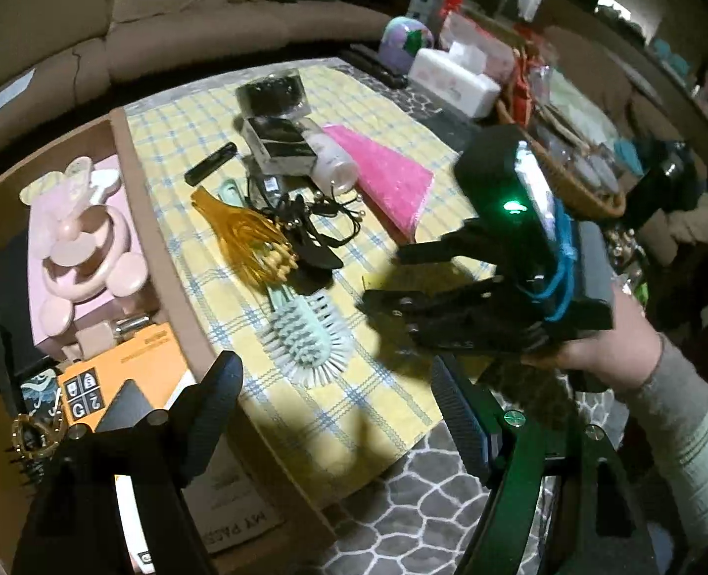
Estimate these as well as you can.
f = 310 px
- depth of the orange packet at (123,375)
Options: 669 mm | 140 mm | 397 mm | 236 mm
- 140 mm
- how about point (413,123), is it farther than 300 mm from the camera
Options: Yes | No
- Yes
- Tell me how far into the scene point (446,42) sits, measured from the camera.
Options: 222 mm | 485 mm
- 485 mm
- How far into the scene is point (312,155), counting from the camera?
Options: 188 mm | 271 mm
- 271 mm
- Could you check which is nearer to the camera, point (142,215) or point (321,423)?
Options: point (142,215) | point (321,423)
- point (142,215)
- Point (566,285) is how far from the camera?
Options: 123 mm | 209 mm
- 123 mm
